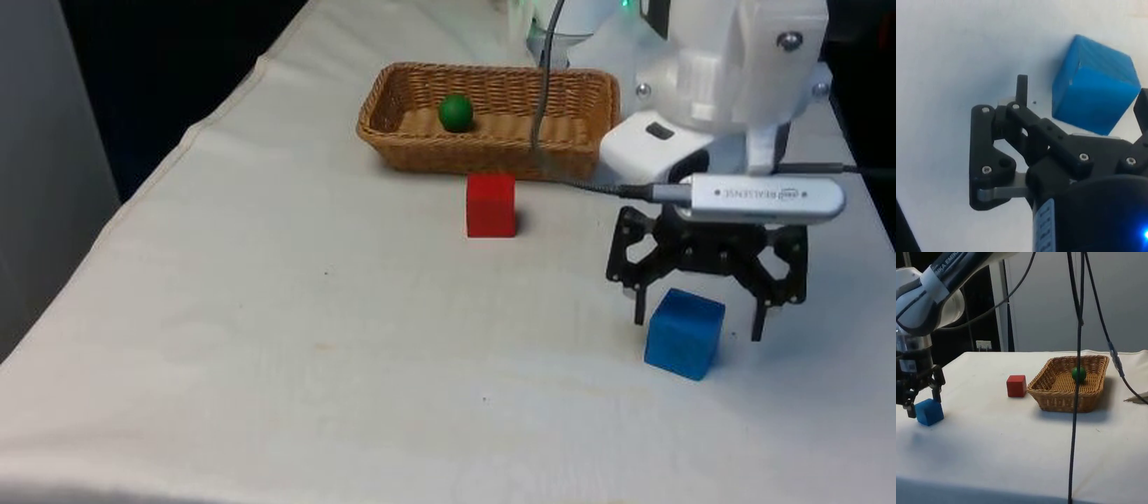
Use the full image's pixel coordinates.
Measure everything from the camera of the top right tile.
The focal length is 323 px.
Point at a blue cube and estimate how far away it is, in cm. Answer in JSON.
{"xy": [1096, 86], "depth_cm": 22.5}
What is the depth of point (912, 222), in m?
0.428
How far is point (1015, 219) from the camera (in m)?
0.417
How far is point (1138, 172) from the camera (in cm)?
13.5
